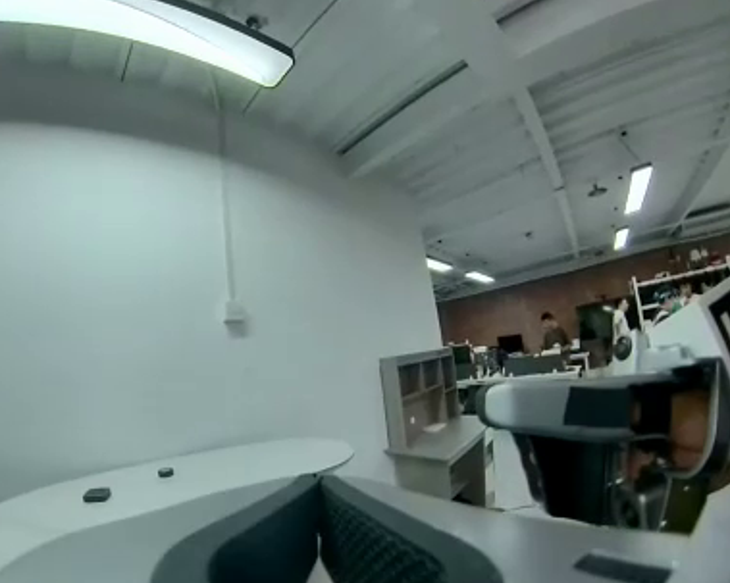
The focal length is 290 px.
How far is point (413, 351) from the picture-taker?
2.192 metres

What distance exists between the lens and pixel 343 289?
5.879 ft

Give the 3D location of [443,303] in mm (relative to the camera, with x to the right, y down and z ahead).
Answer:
(1513, 204, 5558)

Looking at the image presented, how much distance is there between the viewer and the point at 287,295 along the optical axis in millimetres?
1476

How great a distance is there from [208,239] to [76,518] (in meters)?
1.177

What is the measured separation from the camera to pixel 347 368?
1644 millimetres

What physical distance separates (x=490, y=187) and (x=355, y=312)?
2204 mm

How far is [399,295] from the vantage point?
223.0 centimetres

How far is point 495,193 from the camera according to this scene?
3.102 m

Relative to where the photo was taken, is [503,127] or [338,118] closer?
[338,118]

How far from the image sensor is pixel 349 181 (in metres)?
2.156

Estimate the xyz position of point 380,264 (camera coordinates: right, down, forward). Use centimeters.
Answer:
(11.4, -19.9, 214.7)

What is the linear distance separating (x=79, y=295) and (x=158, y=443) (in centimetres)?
64.7

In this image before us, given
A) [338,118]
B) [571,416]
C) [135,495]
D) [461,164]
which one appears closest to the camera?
[571,416]

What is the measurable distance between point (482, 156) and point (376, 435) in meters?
2.465

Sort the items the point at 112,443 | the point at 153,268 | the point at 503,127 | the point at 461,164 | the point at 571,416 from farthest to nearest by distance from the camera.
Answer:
the point at 461,164
the point at 503,127
the point at 153,268
the point at 112,443
the point at 571,416

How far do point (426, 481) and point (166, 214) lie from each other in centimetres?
202.9

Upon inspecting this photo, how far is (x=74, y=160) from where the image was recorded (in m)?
0.830

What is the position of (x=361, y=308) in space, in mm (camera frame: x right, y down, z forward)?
(-23, 110, 1870)

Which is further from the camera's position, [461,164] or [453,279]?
[453,279]

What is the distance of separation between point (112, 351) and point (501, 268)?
5.400 metres

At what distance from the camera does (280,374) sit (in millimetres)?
1312
